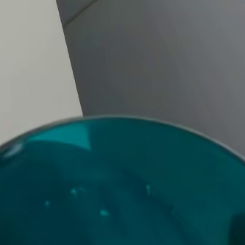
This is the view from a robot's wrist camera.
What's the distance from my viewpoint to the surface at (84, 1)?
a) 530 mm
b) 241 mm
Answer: a
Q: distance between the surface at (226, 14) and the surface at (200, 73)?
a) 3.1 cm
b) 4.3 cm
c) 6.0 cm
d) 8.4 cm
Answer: c
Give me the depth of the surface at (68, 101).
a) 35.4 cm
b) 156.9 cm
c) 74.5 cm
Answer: a
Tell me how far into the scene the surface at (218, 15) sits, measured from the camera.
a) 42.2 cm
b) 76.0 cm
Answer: a
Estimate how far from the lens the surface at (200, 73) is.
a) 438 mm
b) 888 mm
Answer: a
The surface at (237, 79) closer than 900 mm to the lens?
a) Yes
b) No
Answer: a
